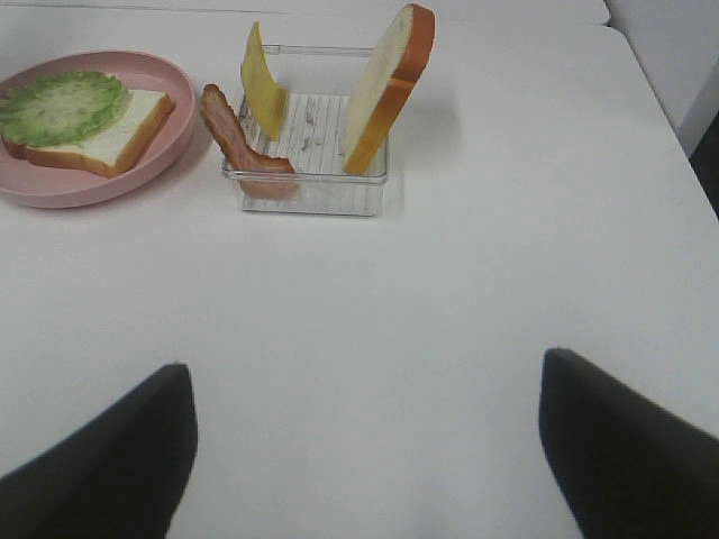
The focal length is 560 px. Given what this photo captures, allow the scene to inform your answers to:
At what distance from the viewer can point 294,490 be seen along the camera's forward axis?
0.333 meters

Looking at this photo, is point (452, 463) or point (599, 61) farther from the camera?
point (599, 61)

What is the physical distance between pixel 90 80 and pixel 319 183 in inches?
10.75

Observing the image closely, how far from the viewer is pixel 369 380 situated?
0.379 metres

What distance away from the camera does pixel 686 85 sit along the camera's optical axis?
541 mm

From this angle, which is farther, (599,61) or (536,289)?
(599,61)

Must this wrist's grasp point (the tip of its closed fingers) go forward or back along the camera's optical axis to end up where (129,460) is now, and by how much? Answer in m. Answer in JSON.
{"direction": "back", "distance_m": 0.032}

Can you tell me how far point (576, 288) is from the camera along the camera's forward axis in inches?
16.92

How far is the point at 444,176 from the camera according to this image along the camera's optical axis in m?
0.510

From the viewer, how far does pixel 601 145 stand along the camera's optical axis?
1.768 feet

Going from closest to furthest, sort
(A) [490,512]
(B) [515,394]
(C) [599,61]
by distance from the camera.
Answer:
(A) [490,512] < (B) [515,394] < (C) [599,61]

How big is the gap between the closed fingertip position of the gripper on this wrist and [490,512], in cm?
24.8

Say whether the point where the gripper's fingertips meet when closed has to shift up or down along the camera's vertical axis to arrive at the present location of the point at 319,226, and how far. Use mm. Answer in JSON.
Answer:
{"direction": "up", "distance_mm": 51}

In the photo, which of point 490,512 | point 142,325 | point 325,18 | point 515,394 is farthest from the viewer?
point 325,18

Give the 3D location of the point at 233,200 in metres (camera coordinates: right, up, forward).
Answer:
(-0.110, 0.042, 0.489)

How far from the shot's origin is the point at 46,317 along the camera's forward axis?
409 mm

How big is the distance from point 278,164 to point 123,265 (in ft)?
0.485

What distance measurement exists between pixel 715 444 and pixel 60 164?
0.535 meters

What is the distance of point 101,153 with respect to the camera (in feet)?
1.607

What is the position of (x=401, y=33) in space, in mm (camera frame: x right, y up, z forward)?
(33, 170, 444)

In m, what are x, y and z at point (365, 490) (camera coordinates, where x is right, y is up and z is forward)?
(0.003, -0.142, 0.333)

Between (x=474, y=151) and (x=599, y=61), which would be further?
(x=599, y=61)

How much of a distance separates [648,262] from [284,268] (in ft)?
0.941

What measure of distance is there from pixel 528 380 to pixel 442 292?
0.290 ft

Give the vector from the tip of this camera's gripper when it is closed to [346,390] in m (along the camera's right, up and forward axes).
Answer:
(-0.009, -0.063, 0.253)

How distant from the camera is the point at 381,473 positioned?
33.9 centimetres

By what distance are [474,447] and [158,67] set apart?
1.532ft
